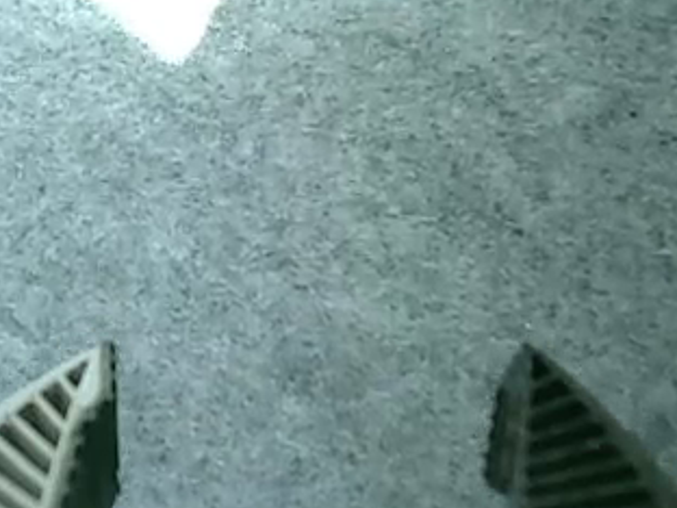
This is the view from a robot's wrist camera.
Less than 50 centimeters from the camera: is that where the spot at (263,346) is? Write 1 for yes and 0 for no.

1

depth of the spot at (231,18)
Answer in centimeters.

26.8

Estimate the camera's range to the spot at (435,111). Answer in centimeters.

25.4

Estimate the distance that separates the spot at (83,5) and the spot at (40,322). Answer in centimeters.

9.8

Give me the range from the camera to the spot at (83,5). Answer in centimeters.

27.0

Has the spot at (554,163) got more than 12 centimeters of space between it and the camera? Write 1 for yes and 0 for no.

1

